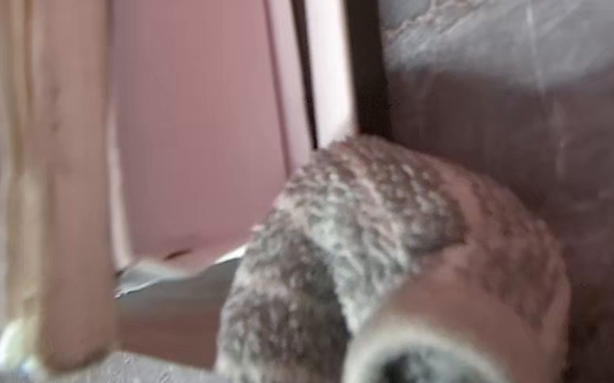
(1) Is it the surface at x=612, y=263 or the surface at x=336, y=122 that's farther from the camera?
Solution: The surface at x=336, y=122.
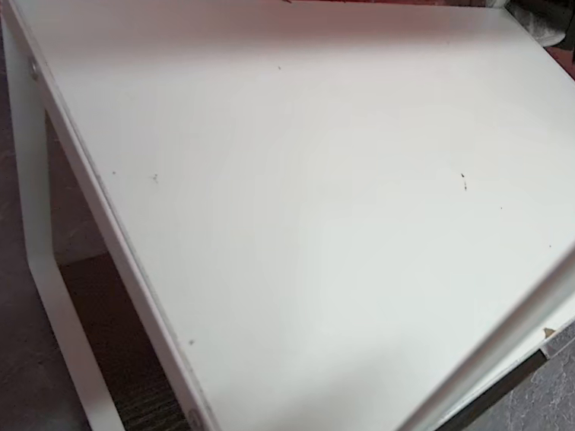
(2) Is it the surface at x=99, y=366 or the surface at x=182, y=176 that's farther from the camera?
Solution: The surface at x=99, y=366.
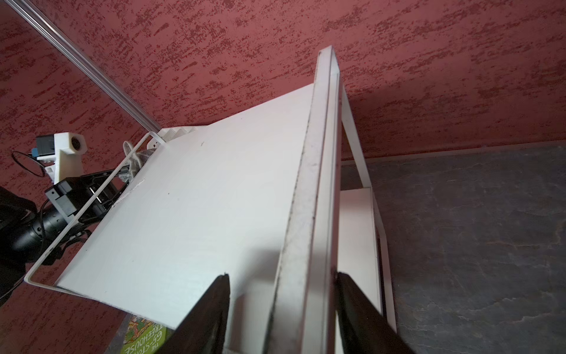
(3) Is it the surface at x=412, y=39 or the surface at x=302, y=239 that's farther from the camera?
Solution: The surface at x=412, y=39.
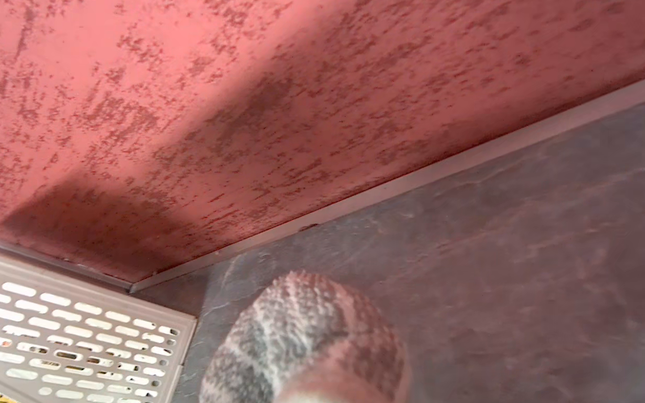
(4) Is it the surface at x=457, y=116 or the surface at x=443, y=402 that's farther from the camera?
Solution: The surface at x=457, y=116.
